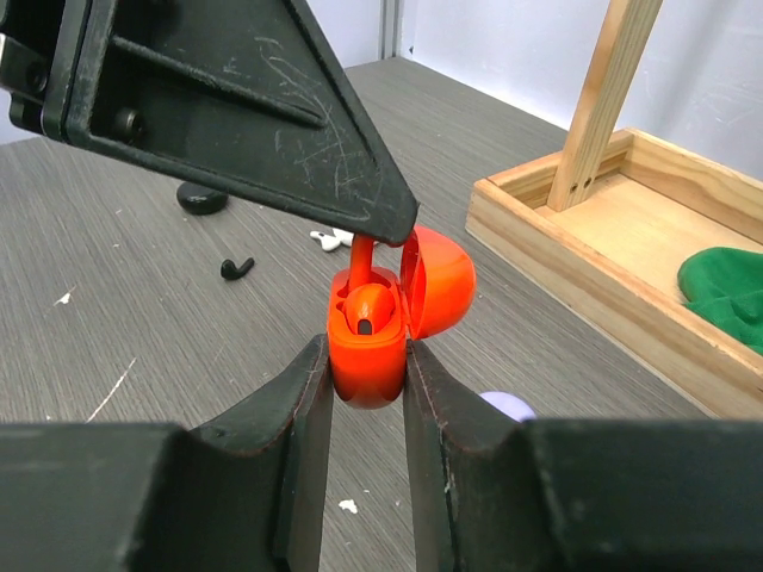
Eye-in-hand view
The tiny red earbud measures 0.013 metres across.
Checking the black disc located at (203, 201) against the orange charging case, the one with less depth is the orange charging case.
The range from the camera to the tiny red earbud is 0.118 metres.
